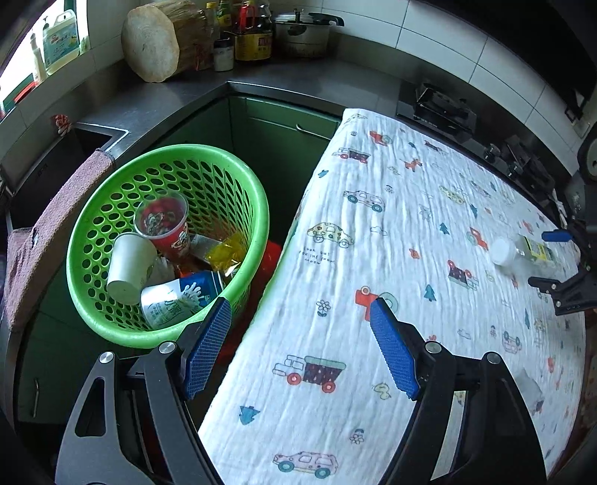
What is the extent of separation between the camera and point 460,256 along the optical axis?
24.3 centimetres

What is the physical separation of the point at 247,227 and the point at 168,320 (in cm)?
16.2

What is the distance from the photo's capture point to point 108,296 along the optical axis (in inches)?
8.51

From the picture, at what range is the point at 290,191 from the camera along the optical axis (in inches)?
29.28

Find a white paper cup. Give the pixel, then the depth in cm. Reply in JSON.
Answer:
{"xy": [129, 263], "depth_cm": 23.5}

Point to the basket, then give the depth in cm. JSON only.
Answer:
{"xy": [170, 175], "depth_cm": 30.4}

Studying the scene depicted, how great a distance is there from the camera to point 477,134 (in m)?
0.521

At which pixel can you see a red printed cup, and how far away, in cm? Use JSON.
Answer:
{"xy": [164, 224], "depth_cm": 35.4}

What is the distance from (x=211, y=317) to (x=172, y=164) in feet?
0.944

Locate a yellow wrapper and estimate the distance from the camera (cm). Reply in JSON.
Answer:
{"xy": [226, 254], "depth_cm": 31.2}

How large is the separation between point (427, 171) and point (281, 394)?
1.203 feet

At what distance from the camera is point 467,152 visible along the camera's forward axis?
42.7 cm

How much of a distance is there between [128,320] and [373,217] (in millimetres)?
330

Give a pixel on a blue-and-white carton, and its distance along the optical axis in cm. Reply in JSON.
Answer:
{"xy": [179, 299], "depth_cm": 22.7}

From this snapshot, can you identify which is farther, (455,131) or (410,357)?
(455,131)

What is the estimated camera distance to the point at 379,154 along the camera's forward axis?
1.080ft

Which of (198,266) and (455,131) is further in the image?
(455,131)

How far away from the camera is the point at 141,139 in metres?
0.336

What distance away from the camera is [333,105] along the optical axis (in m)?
0.456

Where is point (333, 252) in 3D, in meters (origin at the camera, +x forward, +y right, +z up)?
(0.229, 0.033, -0.011)

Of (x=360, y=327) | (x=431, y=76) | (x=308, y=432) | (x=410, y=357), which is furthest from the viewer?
(x=431, y=76)

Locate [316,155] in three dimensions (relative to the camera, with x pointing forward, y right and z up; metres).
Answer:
(0.587, 0.041, 0.230)
